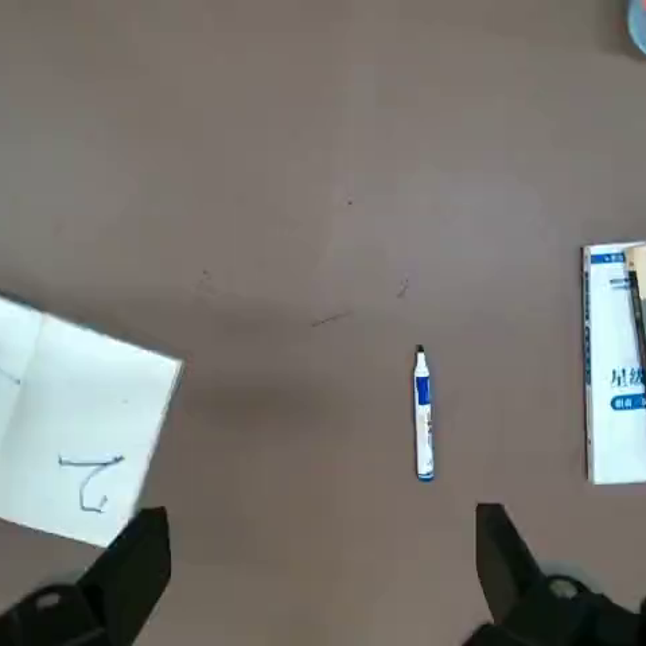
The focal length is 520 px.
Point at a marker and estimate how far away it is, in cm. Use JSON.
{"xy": [421, 370], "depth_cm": 51.0}
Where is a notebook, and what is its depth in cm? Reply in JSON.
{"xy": [45, 409], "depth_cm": 50.8}
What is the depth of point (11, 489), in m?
0.52
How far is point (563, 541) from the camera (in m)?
0.54
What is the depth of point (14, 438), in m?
0.51
